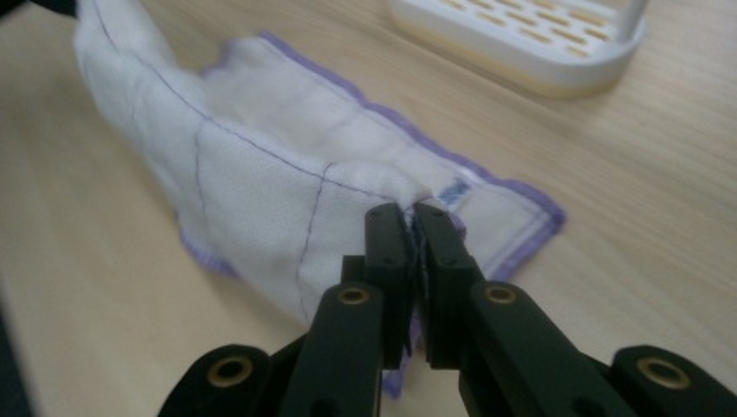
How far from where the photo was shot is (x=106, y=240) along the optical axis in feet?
0.78

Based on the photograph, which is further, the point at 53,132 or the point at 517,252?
the point at 53,132

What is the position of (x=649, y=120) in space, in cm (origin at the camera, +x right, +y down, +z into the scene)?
(14.9, -4.6, 19.8)

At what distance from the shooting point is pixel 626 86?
8.29 inches

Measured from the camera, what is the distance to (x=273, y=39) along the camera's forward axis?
0.973ft

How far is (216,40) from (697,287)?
0.35 m

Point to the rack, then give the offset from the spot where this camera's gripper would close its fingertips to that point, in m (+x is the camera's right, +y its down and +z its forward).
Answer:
(524, 35), offset (0.086, -0.111, 0.115)

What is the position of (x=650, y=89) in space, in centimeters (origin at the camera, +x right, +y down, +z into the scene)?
(15.6, -6.6, 20.6)

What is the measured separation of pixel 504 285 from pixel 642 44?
23.1cm

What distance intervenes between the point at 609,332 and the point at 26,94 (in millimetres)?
464

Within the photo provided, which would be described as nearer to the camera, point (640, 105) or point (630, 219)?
point (630, 219)

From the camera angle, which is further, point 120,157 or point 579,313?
point 120,157

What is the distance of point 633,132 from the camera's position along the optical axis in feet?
0.65

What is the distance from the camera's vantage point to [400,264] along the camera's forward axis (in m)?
0.08

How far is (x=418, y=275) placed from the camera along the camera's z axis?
88 mm

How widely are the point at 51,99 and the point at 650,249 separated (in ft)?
1.45

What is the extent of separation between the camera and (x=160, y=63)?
0.570 feet

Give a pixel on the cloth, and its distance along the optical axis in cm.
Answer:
(263, 174), 14.7 cm

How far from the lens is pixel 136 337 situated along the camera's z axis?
7.95 inches
